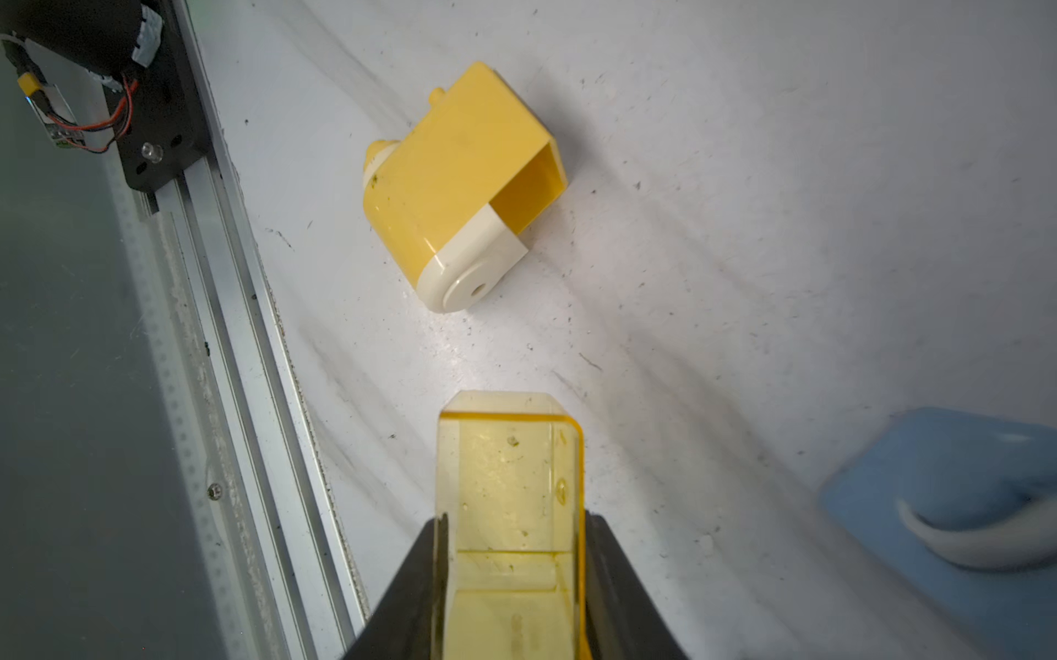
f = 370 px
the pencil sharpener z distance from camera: 150 millimeters
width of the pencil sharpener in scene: 80 millimeters
